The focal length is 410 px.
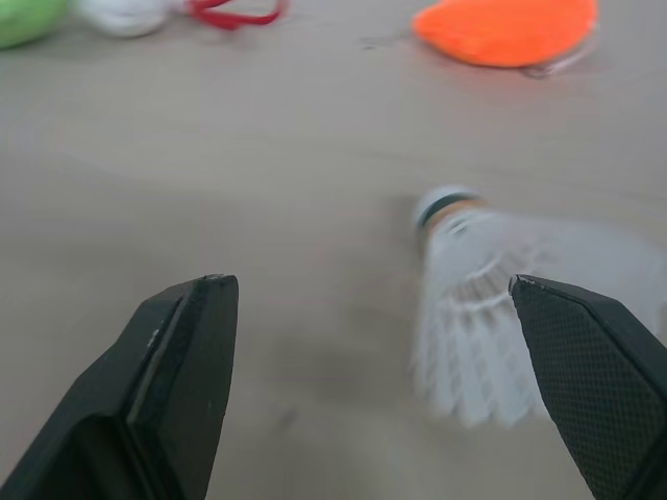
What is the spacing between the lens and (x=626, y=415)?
2.45 inches

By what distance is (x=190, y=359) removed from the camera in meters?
0.07

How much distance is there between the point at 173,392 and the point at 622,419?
0.07m

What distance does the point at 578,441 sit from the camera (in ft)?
0.24

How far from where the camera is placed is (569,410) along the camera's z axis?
7.7 centimetres

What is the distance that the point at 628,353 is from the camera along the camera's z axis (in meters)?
0.06

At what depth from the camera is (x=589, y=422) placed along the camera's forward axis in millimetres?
71

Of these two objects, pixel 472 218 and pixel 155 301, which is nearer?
pixel 155 301

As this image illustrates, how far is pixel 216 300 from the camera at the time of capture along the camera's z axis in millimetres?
83

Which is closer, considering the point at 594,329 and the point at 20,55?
the point at 594,329

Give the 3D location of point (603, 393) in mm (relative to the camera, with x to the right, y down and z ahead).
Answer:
(45, 24, 67)

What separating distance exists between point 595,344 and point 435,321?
8.8cm

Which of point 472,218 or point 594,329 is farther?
point 472,218

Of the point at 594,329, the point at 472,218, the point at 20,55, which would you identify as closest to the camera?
the point at 594,329

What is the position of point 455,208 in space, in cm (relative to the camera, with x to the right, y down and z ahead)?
(5.2, -1.8, 17.5)

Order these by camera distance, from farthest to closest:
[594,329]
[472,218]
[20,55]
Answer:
[20,55] → [472,218] → [594,329]

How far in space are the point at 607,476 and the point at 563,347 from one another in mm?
22

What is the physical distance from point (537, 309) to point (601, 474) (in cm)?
3.4

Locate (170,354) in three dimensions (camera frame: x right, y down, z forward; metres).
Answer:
(-0.025, 0.016, 0.063)

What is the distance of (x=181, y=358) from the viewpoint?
6.4 centimetres

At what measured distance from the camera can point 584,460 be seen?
7.2 centimetres

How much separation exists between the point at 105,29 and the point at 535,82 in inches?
12.47
